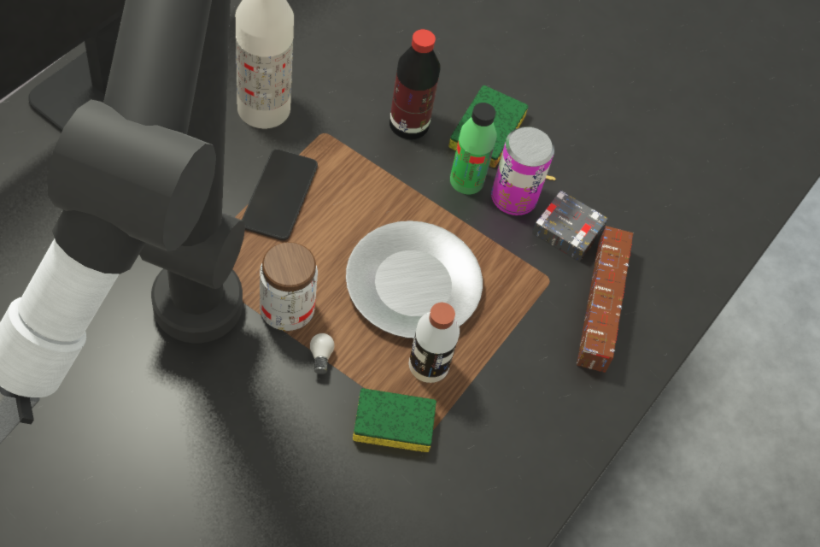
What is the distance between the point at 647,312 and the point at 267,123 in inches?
23.23

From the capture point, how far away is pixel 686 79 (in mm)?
1838

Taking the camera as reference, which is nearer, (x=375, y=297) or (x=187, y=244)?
(x=187, y=244)

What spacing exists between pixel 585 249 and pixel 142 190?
875 mm

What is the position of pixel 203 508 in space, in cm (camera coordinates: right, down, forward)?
(-24.1, 27.4, 139.4)

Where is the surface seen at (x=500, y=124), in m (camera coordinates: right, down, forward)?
(0.131, -0.215, 1.718)

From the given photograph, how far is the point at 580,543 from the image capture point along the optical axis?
2.155 m

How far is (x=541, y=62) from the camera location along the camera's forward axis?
182.4 centimetres

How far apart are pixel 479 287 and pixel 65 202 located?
0.781 meters

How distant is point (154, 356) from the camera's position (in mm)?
1490

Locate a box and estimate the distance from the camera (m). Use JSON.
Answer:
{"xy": [570, 226], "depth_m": 1.634}

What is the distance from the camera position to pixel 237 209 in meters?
1.620

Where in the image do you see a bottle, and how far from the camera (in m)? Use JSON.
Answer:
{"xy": [474, 150], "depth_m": 1.594}

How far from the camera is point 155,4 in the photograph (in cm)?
91.7

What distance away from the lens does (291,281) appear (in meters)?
1.441

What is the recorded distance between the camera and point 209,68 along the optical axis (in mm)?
1156

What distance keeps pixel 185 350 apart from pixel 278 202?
0.828ft

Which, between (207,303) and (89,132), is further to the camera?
(207,303)
